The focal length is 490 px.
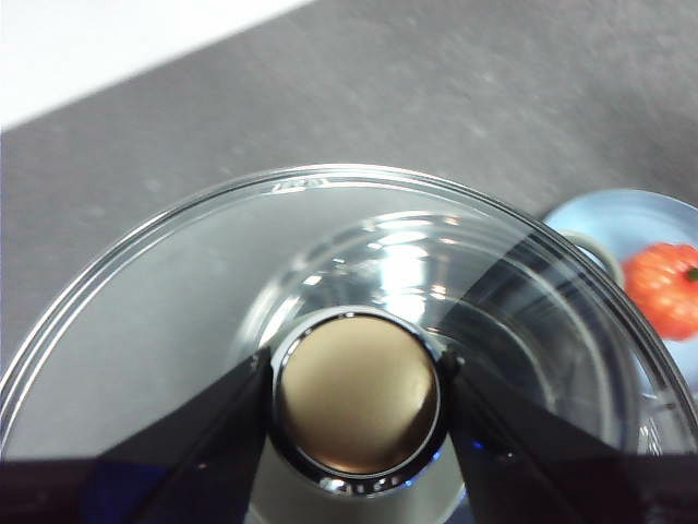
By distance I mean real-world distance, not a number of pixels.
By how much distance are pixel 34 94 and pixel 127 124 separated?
0.113 m

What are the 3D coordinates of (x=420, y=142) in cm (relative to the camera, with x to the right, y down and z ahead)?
(7.4, -14.0, 57.8)

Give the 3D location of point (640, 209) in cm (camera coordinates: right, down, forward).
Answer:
(28.2, -5.3, 49.5)

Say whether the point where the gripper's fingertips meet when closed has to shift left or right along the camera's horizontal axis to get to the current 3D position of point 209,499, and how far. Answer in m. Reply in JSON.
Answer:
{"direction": "left", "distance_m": 0.026}

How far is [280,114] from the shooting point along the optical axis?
62.1 centimetres

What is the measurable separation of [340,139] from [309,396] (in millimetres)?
514

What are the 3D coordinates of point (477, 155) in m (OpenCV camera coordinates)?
(0.136, -0.121, 0.561)

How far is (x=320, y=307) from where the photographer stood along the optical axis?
0.194m

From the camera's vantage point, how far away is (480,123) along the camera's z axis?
0.586 metres

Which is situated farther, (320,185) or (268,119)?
(268,119)

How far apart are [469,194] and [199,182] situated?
1.475 ft

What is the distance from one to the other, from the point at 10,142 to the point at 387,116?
1.584ft

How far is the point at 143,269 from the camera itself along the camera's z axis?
184 mm

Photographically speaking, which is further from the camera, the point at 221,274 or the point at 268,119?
the point at 268,119

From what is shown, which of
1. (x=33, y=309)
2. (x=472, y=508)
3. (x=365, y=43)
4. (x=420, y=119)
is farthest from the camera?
(x=365, y=43)

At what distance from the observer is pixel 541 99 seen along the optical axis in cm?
59.7

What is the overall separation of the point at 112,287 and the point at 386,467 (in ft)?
0.401

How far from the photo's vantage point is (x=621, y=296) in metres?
0.177

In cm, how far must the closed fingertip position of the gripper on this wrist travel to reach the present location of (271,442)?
3.0

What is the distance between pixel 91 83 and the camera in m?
0.640

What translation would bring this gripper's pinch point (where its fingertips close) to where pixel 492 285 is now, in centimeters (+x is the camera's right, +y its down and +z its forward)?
(5.1, -1.8, 5.6)

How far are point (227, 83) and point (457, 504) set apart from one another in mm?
638

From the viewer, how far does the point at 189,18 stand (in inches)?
25.35

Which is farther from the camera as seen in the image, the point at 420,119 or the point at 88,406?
the point at 420,119

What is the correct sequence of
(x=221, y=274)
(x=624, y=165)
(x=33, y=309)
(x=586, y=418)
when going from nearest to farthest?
(x=586, y=418) < (x=221, y=274) < (x=33, y=309) < (x=624, y=165)

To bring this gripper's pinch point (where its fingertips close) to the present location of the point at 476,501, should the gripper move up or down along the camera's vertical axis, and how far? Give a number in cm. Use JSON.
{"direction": "down", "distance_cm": 2.3}

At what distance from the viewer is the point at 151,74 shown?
68.2 cm
